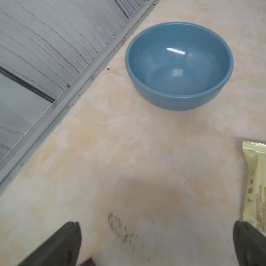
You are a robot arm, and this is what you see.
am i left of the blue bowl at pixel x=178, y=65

Yep

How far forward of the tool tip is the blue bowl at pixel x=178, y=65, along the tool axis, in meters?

Approx. 0.176 meters

